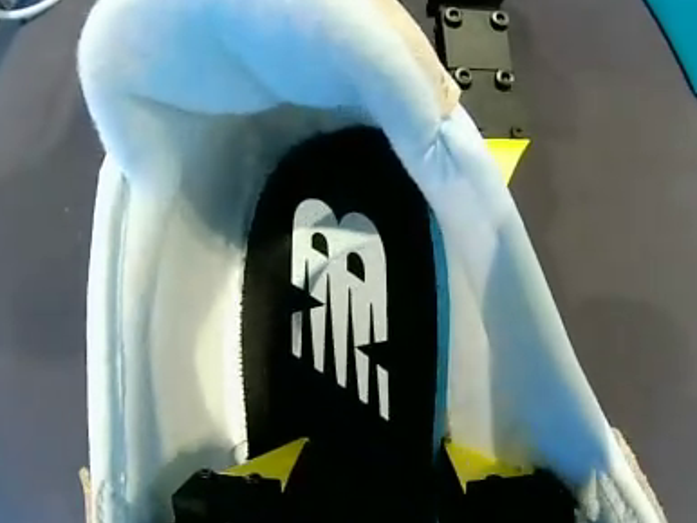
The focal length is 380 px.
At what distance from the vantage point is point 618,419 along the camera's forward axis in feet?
0.391

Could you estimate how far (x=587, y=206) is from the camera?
137 millimetres

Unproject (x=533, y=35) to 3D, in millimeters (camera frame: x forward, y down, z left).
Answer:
(155, -121, -92)

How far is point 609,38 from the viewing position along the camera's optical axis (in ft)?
0.497

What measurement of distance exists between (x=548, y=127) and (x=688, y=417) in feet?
0.504

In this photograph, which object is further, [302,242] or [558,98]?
[558,98]

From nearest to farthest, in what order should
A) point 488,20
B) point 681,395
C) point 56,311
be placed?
point 488,20, point 681,395, point 56,311

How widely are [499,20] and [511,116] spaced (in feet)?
0.108

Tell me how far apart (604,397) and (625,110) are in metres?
0.140

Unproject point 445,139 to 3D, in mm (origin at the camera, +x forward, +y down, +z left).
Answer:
(59, -20, -16)

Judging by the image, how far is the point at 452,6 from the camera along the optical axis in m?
0.091

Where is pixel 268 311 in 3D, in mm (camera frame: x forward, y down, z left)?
(109, 14, 24)

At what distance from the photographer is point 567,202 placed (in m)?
0.138

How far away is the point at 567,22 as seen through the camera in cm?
15.5

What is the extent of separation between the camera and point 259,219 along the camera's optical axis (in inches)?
4.39

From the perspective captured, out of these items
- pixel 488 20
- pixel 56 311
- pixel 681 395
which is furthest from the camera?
pixel 56 311

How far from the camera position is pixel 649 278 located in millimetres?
128

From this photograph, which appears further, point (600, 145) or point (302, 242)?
point (600, 145)

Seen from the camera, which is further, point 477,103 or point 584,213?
point 584,213

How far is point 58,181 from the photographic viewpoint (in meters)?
0.171

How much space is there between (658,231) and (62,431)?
0.313 meters

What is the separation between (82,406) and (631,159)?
0.291 m

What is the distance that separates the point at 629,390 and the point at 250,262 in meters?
0.156
